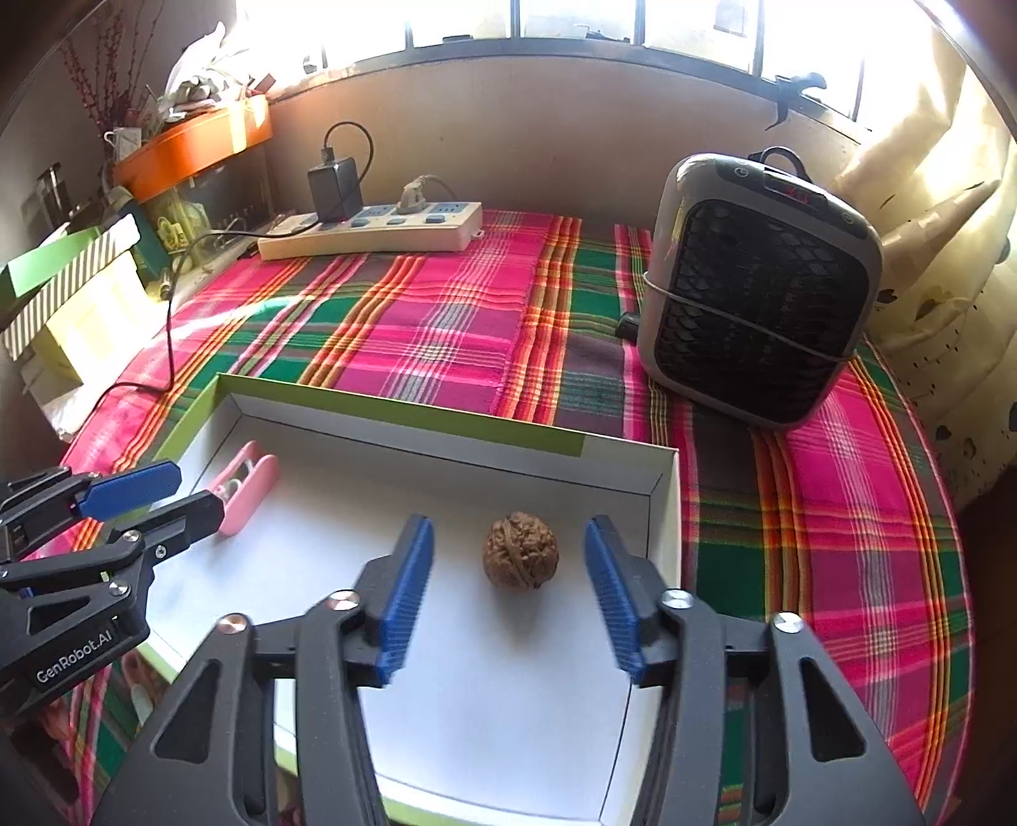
1. To help a person at the camera spot the grey fan heater, should I tell them it's right or left of the walnut?
Right.
2. After a quarter turn counterclockwise, is the walnut above or below the grey fan heater?
Below.
